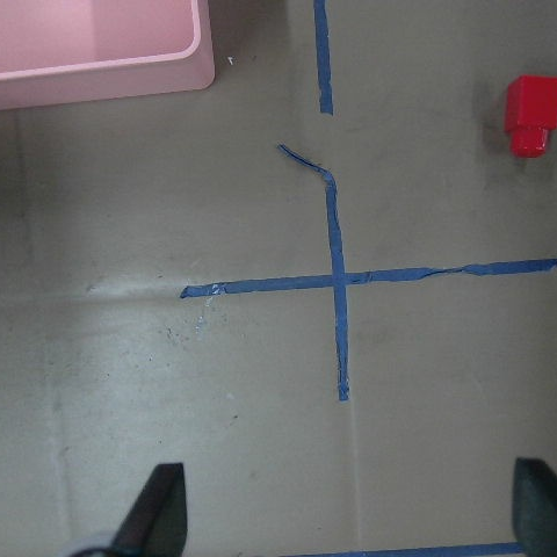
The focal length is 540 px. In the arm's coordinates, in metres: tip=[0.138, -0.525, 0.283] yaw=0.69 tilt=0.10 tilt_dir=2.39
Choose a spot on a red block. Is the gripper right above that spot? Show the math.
Red block: pixel (534, 95)
Spot straight below the gripper: (327, 344)
Offset right in the picture ≈ 0.156 m
Offset up in the picture ≈ 0.189 m
Picture right, in the arm's axes = (cos(yaw), sin(yaw)) = (cos(0.69), sin(0.69)) = (0.771, 0.637)
Picture up, in the arm's axes = (-sin(yaw), cos(yaw)) = (-0.637, 0.771)
Move = offset right × picture right + offset up × picture up = 0.156 × (0.771, 0.637) + 0.189 × (-0.637, 0.771) = (0.000, 0.245) m
Goal = tip + move = (0.138, -0.525) + (0.000, 0.245) = (0.138, -0.280) m
Distance to move = √(0.000² + 0.245²) = 0.245 m
Lined up (within 0.02 m)? 0.245 ≥ 0.02, so no
